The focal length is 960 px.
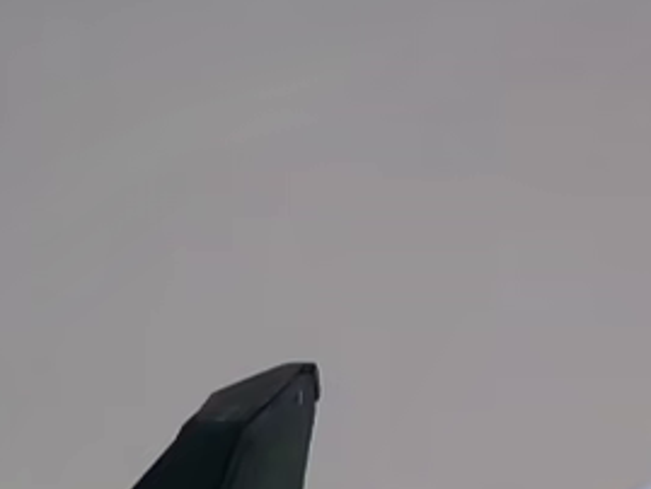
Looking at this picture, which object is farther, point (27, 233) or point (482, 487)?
point (27, 233)

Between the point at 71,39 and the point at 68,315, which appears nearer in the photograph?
the point at 68,315

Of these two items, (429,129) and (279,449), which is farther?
(429,129)

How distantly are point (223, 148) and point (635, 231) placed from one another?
16.9 cm

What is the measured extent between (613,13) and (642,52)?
0.035 meters

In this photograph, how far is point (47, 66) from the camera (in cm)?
46.0

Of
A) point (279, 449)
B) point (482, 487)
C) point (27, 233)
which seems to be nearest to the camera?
point (279, 449)

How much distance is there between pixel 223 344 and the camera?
32.5 centimetres

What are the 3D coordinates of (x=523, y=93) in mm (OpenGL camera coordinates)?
(85, 65, -406)

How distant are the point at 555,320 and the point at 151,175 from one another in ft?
0.571

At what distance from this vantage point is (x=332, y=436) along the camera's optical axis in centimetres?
29.2

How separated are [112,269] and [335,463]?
0.121 m

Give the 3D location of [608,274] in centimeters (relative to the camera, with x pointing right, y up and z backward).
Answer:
(9.9, -1.0, -32.4)

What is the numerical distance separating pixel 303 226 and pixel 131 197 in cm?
7.1

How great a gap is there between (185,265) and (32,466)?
88 millimetres

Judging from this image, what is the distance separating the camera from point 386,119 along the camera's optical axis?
403 millimetres

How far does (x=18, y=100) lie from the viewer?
0.443m

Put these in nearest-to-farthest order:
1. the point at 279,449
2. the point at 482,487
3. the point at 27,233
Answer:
the point at 279,449
the point at 482,487
the point at 27,233

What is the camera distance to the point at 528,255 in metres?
0.336

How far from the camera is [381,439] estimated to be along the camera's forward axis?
0.947ft

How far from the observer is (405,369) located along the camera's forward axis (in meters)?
0.307

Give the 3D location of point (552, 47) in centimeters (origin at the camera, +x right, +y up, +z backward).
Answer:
(10.4, 9.0, -43.0)

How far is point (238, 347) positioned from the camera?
0.323m
